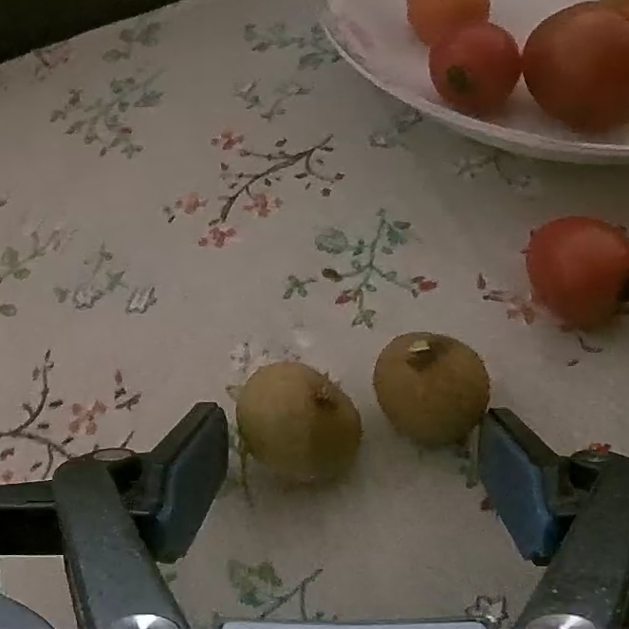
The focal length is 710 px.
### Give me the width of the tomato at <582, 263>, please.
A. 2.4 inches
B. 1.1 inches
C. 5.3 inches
B

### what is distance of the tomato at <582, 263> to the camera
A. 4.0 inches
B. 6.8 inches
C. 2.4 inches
B

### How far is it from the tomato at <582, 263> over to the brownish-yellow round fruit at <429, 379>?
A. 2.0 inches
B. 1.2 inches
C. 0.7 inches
A

